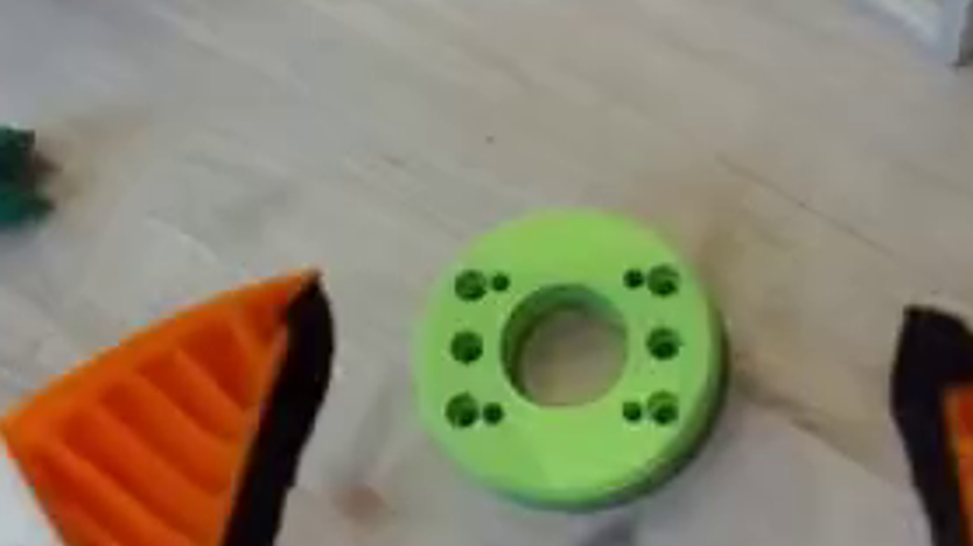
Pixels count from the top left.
Could you tell me the width of the green disc at (x=586, y=453)? (in inches) -> 3.5 in
The green disc at (x=586, y=453) is how far from the camera? (in inches) -> 14.0 in
